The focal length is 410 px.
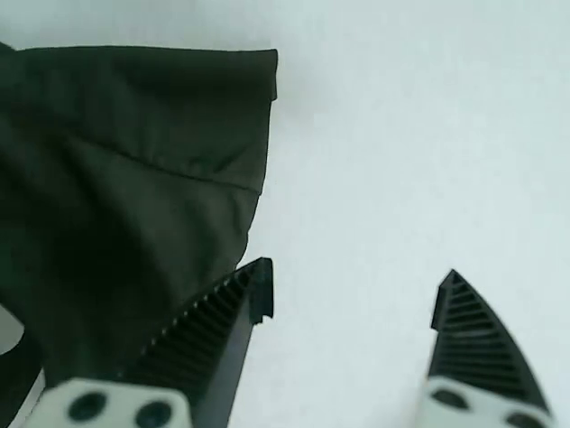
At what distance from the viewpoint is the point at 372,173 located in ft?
0.737

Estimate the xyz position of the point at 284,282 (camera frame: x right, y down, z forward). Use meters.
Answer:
(0.000, 0.037, 0.220)

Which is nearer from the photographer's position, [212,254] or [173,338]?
[173,338]

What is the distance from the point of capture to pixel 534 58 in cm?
23.4

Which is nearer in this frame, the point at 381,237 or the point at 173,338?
the point at 173,338

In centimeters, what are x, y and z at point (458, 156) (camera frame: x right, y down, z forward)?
(9.9, -3.3, 23.0)

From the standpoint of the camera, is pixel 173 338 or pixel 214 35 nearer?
pixel 173 338

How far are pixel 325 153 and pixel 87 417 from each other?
0.575ft

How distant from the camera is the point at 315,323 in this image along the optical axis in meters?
0.222

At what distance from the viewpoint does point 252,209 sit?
0.213 m

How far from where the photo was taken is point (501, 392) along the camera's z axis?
0.250 feet

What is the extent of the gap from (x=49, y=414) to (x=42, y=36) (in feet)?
0.646

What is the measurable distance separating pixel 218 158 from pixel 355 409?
0.509 feet

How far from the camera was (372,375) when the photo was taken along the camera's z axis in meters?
0.225

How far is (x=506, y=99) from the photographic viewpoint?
23.3 cm

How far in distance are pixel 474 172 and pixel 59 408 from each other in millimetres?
225

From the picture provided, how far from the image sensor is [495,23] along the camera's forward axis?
0.756 ft

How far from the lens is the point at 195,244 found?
20.5 cm

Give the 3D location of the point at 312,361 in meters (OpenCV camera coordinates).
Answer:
(0.015, 0.080, 0.222)

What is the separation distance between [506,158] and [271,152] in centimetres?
13.6

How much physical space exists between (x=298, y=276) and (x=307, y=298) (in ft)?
0.042
